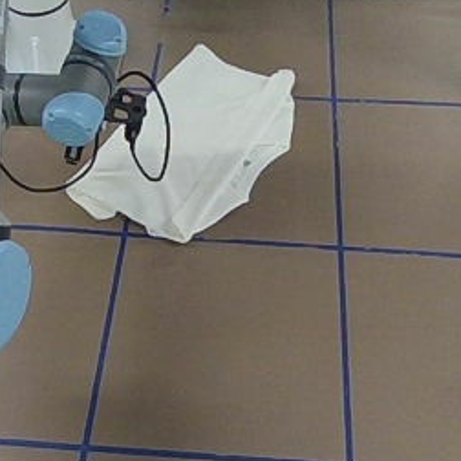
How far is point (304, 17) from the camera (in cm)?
163.6
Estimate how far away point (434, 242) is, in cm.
124.0
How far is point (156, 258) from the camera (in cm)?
122.0
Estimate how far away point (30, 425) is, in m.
1.04
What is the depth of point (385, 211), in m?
1.28
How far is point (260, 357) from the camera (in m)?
1.11
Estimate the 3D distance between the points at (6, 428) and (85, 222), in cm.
40.8
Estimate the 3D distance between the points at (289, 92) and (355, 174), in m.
0.25
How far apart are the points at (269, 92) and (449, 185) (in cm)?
41.9
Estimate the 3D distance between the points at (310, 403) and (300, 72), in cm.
78.2
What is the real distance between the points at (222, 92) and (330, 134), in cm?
24.8
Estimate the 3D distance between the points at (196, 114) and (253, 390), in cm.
62.4
